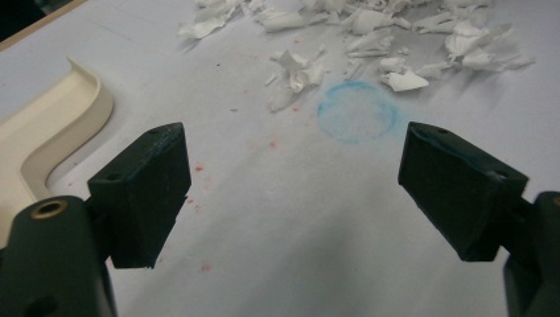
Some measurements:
Compute the depth of the spot at pixel (208, 267) in camera coordinates. Answer in m.
=> 0.131 m.
Tell me how far into the scene the spot at pixel (435, 237) sits, measured from the camera. Answer in m.
=> 0.119 m.
Distance to the spot at pixel (527, 48) exceeds distance to the spot at pixel (526, 135) by how much in m?
=> 0.032 m.
